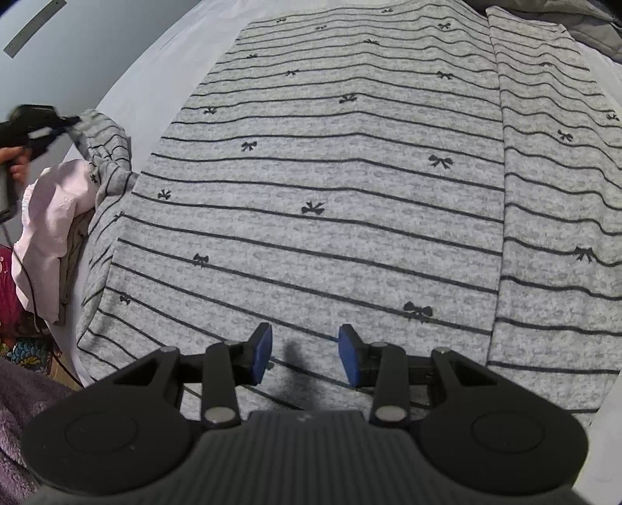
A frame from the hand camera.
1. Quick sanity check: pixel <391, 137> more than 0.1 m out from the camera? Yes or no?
yes
